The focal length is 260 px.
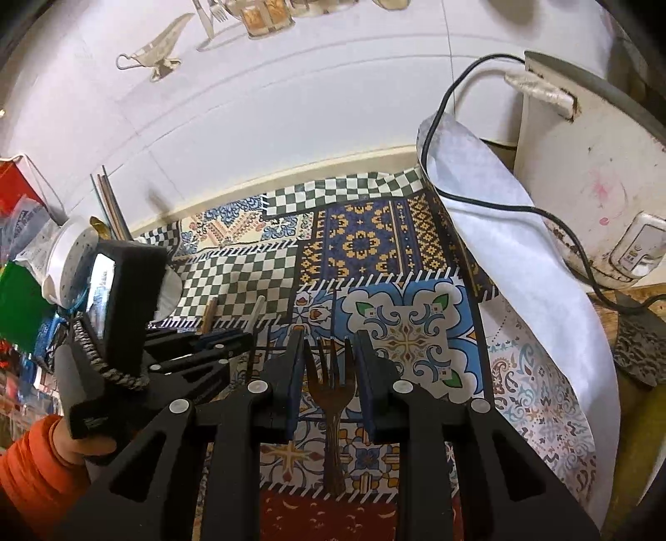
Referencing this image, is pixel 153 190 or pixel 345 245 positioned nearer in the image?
pixel 345 245

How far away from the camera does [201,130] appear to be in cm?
28.7

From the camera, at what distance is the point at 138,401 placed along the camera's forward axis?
0.096m

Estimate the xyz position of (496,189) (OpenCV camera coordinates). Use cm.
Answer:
(17.8, -8.9, 21.4)

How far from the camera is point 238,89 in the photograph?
244 mm

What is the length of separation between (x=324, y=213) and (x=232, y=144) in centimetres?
16.6

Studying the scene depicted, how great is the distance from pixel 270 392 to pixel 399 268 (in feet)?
0.694

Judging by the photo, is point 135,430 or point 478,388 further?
point 478,388

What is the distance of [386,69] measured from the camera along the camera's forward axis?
224 mm

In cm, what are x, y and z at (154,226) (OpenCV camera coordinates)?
(-33.2, -9.4, 41.3)

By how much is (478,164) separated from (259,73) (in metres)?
0.268

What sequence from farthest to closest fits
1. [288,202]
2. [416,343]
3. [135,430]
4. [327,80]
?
[288,202] > [327,80] > [416,343] > [135,430]

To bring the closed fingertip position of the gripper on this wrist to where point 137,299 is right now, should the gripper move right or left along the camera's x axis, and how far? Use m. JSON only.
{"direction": "left", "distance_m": 0.094}

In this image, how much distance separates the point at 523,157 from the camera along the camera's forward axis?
0.206 meters

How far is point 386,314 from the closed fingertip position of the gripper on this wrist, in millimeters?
117

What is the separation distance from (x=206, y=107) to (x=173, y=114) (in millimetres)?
52

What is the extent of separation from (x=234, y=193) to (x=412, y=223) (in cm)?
26.4

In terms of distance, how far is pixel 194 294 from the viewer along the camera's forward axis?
12.53 inches

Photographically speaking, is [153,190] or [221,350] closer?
[221,350]

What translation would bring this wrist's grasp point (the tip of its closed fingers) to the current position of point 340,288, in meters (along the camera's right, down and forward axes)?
(0.014, -0.023, 0.134)

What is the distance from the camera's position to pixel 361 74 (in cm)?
23.2

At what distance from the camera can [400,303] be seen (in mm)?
236

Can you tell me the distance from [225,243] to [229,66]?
251mm

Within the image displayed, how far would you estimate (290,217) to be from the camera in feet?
1.151

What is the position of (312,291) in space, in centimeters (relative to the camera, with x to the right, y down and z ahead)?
(-1.4, 1.7, 27.2)

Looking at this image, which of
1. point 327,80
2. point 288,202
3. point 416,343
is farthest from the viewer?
point 288,202

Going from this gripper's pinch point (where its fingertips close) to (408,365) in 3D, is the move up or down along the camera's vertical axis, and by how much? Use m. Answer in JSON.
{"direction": "down", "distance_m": 0.041}
